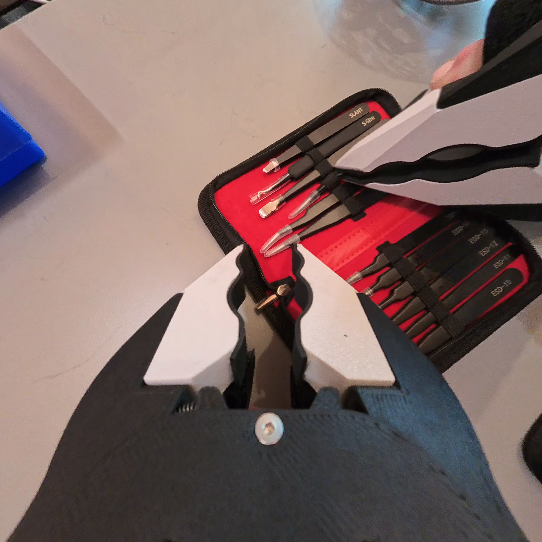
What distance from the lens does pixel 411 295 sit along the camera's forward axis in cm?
14.5

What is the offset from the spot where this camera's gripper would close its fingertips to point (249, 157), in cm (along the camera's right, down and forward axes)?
(-1.6, -6.5, 1.1)

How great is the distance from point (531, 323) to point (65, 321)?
11.95 inches

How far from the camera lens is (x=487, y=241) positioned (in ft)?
0.50

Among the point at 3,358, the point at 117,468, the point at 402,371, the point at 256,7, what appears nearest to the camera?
the point at 117,468

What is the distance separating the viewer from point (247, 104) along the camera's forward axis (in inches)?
7.28

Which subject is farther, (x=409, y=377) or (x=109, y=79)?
(x=109, y=79)

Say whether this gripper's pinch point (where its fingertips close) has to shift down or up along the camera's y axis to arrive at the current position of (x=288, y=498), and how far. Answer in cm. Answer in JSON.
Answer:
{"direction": "down", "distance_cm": 5.6}

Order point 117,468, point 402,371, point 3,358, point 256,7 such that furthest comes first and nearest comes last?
point 256,7 → point 3,358 → point 402,371 → point 117,468

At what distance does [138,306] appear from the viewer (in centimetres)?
15.1

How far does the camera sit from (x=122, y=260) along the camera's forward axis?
15.7cm

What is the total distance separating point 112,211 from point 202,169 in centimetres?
7.2

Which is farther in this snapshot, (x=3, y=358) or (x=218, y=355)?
(x=3, y=358)

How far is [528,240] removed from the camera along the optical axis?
159mm

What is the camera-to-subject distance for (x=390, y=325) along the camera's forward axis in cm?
7.9

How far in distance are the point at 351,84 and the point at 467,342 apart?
21.1cm

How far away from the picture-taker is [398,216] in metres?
0.16

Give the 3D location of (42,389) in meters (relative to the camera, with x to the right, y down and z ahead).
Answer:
(-0.140, 0.073, 0.140)

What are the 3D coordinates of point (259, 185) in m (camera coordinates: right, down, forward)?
(-0.009, -0.061, 0.163)

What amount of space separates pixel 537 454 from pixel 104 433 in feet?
0.68

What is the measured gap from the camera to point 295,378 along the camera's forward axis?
138mm

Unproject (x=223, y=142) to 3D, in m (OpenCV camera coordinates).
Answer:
(-0.037, -0.101, 0.178)

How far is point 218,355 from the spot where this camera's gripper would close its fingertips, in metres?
0.09

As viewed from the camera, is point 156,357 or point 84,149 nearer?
point 156,357

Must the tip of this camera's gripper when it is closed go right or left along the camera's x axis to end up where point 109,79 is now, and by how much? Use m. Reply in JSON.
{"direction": "left", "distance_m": 0.135}

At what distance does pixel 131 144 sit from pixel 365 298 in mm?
202

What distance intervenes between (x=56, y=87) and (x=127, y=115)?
68 millimetres
